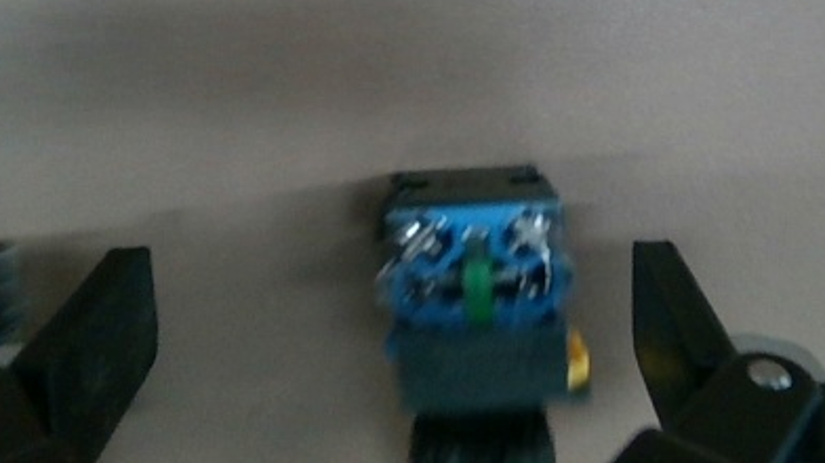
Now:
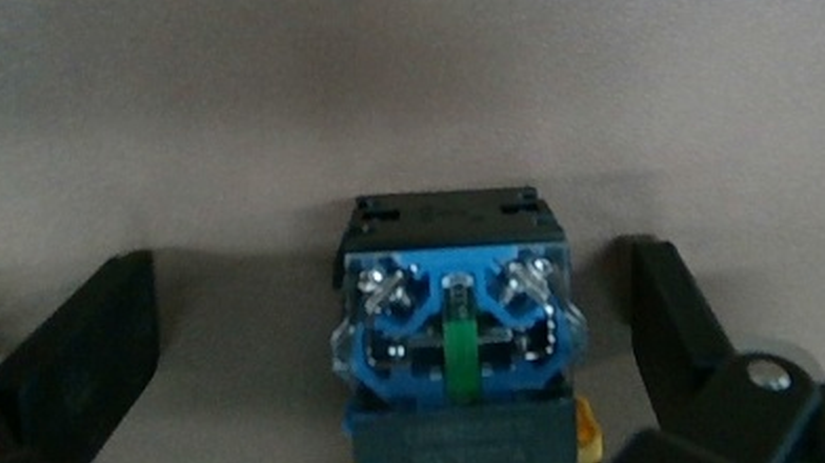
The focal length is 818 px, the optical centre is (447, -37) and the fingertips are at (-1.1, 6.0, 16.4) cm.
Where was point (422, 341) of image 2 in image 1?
[446, 281]
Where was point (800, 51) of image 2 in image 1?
[753, 56]
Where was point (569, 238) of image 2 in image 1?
[563, 201]
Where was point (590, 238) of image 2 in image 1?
[580, 201]
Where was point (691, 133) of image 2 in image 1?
[664, 122]
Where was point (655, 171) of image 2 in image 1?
[636, 152]
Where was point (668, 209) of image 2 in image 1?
[644, 181]
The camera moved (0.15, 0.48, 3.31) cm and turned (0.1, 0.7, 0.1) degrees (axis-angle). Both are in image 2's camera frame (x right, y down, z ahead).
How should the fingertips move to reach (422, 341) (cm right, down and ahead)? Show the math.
Match in image 1: (446, 281)
Lens distortion: small
Without the rotation = (446, 281) rotated by (-0.1, -0.7, -0.1) degrees = (437, 283)
Disparity in y = 283 − 341 = -58 px
Pixels from centre = 283 − (-37) = 320 px
Depth = (focal length × move down − pixels from centre × move ahead) ÷ disparity = (818 × 0.48 − 320 × 3.31) ÷ (-58) = (392.64 − 1059.2) ÷ (-58) = -666.56 ÷ (-58) = 11.5 cm
Right of the camera = (x − centre x) × depth ÷ focal length = (422 − 447) × 11.5 ÷ 818 = -0.4 cm
Down from the camera = (y − centre y) × depth ÷ focal length = (341 − (-37)) × 11.5 ÷ 818 = 5.3 cm
From the fingertips = (right, down, depth) − fingertips = (-0.4, 5.3, 11.5) − (-1.1, 6.0, 16.4) = (0.7, -0.7, -4.9) cm
Between the fingers? maybe
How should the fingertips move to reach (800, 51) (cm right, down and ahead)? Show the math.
Match in image 1: (753, 56)
Lens distortion: small
Without the rotation = (753, 56) rotated by (-0.1, -0.7, -0.1) degrees = (742, 57)
Disparity in x = 742 − 800 = -58 px
Pixels from centre = 742 − 447 = 295 px
Depth = (focal length × move right − pixels from centre × move ahead) ÷ disparity = (818 × 0.15 − 295 × 3.31) ÷ (-58) = (122.7 − 976.45) ÷ (-58) = -853.75 ÷ (-58) = 14.7 cm
Right of the camera = (x − centre x) × depth ÷ focal length = (800 − 447) × 14.7 ÷ 818 = 6.3 cm
Down from the camera = (y − centre y) × depth ÷ focal length = (51 − (-37)) × 14.7 ÷ 818 = 1.6 cm
From the fingertips = (right, down, depth) − fingertips = (6.3, 1.6, 14.7) − (-1.1, 6.0, 16.4) = (7.4, -4.4, -1.7) cm
Between the fingers? no
